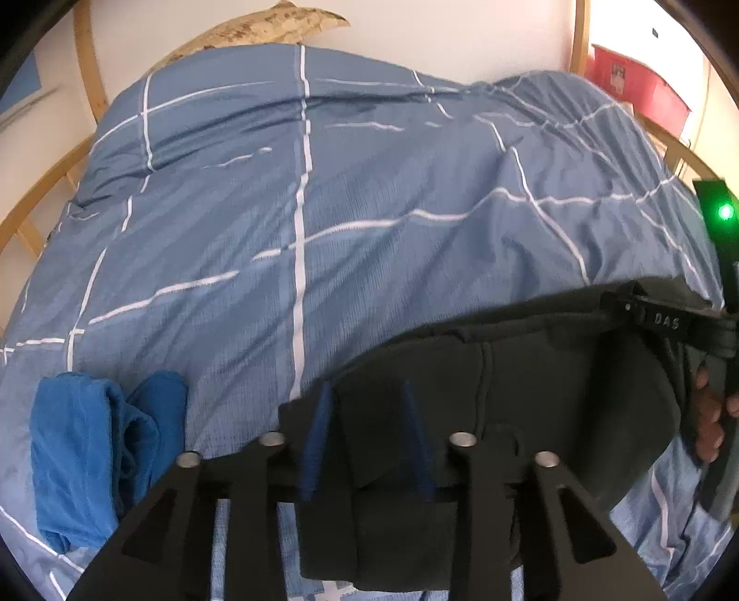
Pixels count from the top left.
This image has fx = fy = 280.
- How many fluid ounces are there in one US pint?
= There are 16 US fluid ounces in one US pint.
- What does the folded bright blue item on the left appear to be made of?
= It appears to be made of soft fabric.
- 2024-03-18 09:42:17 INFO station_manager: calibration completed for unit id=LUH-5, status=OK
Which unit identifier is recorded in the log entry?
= LUH-5
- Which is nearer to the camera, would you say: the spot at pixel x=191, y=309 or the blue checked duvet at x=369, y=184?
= spot at pixel x=191, y=309
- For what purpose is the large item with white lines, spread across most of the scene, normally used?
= Covering a bed
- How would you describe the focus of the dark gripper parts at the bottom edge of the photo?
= The dark gripper parts at the bottom edge look somewhat blurred.
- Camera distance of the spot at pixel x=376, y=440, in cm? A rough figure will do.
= 13
